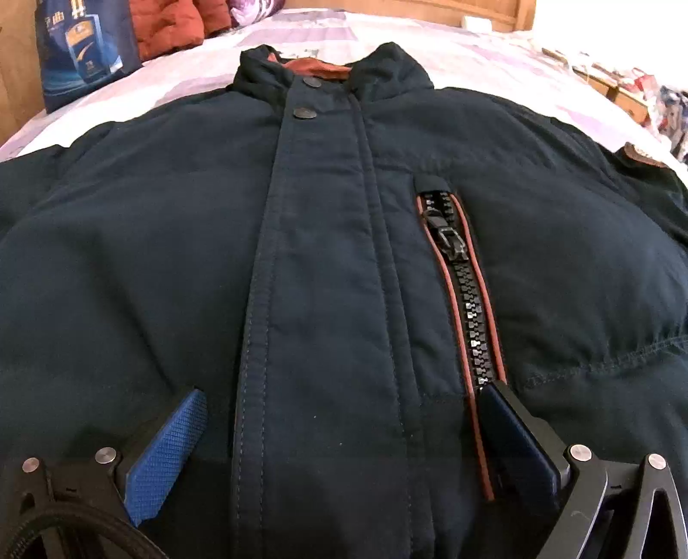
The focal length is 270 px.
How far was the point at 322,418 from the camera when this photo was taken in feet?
0.286

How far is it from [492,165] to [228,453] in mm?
220

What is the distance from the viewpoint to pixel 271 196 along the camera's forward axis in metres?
0.134

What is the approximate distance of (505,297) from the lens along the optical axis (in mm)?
114

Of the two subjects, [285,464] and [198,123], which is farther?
[198,123]

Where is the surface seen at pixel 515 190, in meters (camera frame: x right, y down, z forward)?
(0.112, -0.059, 0.145)

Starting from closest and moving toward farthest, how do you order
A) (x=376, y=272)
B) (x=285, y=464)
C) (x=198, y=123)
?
(x=285, y=464) → (x=376, y=272) → (x=198, y=123)

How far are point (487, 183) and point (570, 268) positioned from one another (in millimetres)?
74

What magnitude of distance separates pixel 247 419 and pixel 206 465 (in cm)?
2.7

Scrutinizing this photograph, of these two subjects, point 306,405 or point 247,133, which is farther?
point 247,133

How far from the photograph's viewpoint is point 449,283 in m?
0.119

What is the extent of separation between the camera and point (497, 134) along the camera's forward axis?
6.83 inches

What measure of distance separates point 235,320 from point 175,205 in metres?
0.082

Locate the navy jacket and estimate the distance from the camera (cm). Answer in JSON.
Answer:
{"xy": [172, 257], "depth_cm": 11.6}

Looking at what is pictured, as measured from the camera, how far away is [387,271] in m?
0.118

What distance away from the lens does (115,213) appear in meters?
0.123

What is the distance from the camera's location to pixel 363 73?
206mm

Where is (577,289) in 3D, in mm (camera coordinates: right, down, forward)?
(131, 5, 111)
